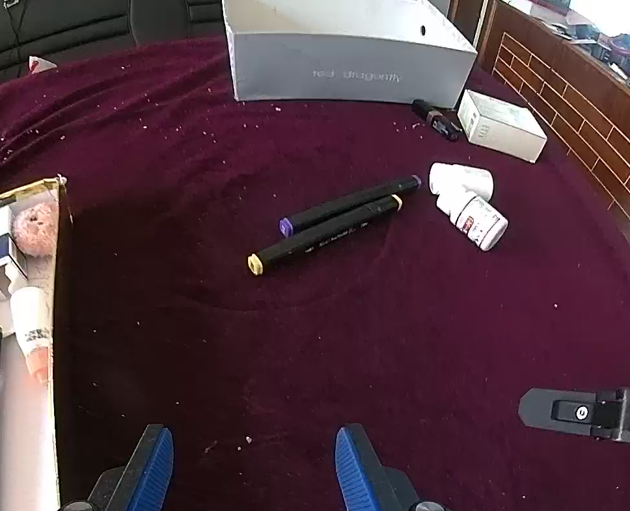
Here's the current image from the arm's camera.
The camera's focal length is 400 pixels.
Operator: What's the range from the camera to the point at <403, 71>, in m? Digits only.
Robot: 0.43
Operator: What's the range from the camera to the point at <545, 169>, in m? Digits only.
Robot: 0.45
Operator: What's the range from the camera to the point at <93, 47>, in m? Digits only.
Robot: 1.09
